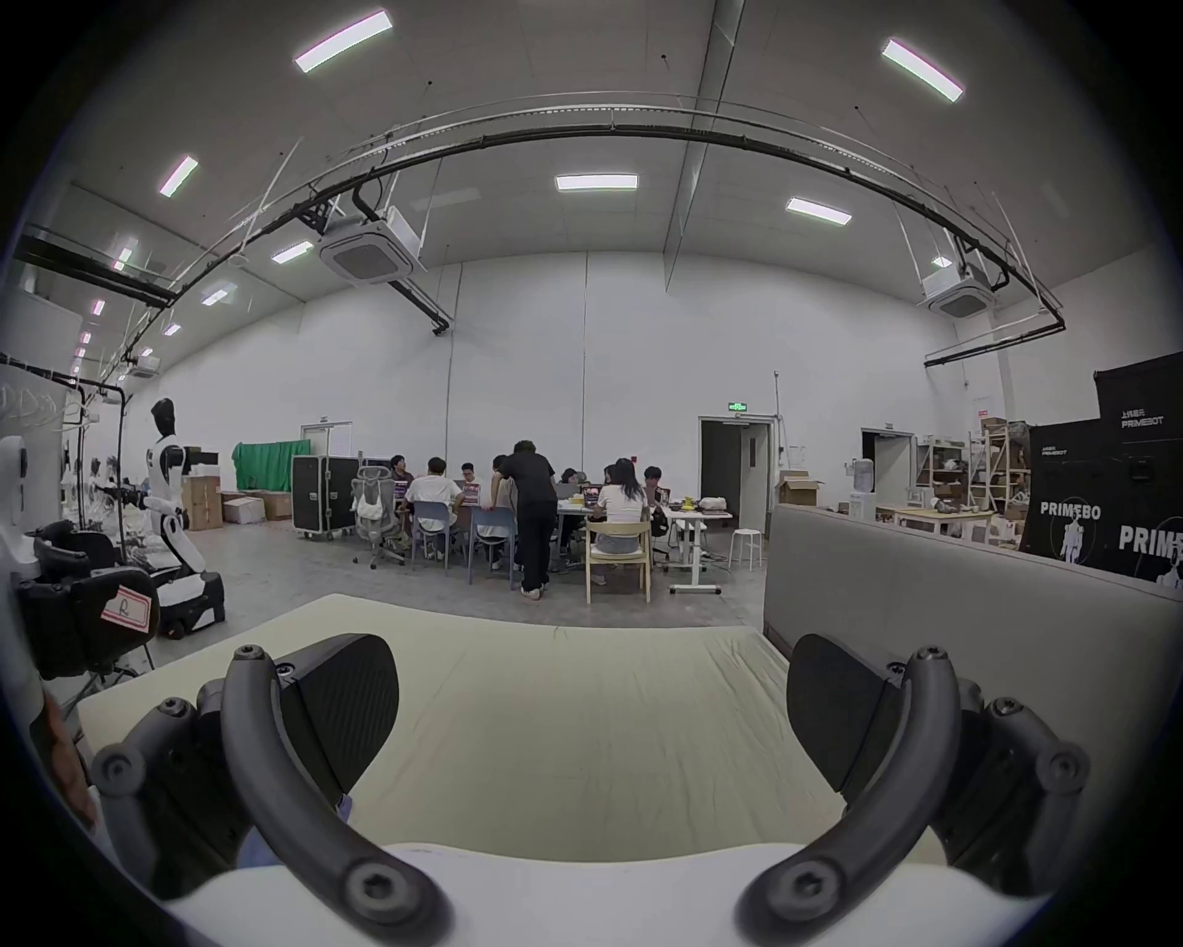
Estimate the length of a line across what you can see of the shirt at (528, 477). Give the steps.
Physical span ≈ 48.1 cm
Edges: (525, 451), (532, 504)
Span in pixels = √((532 − 525)² + (504 − 451)²) = 53 px
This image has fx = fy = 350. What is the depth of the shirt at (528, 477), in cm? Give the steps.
Depth = focal length × physical span ÷ span in pixels = 350 × 48.1 ÷ 53 = 317.6 cm
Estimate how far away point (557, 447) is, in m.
6.065
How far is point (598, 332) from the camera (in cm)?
603.8
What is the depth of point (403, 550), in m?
3.950
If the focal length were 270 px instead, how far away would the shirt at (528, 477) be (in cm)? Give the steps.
Depth = focal length × physical span ÷ span in pixels = 270 × 48.1 ÷ 53 = 245.0 cm
